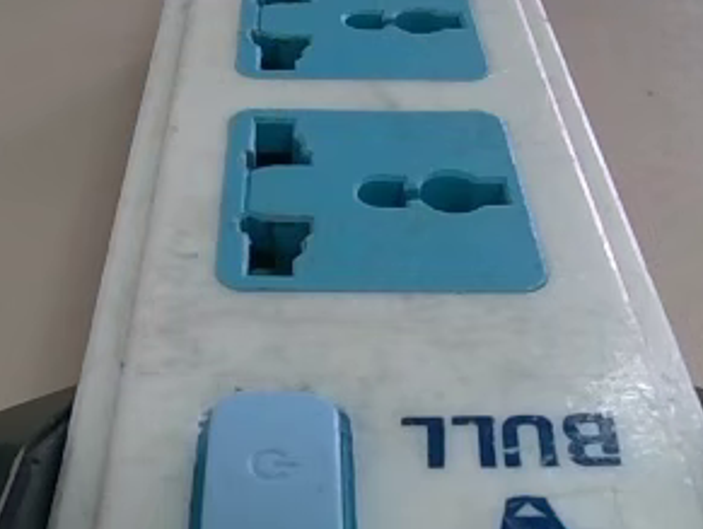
Measured from the camera, the power strip at (385, 361) is 9 cm away.
The distance between the camera and pixel (588, 204) comes out to 11 cm.
In the depth comparison of pixel (3, 312) and pixel (375, 177), the closer one is pixel (375, 177).
Pixel (496, 88) has a depth from the camera of 13 cm.
From where the picture was taken, pixel (694, 421) is about 8 cm away.
Pixel (433, 423) appears at a camera distance of 8 cm.
Between pixel (3, 312) and the power strip at (385, 361), the distance is 8 cm.
In camera coordinates, pixel (211, 404) has a depth of 8 cm.
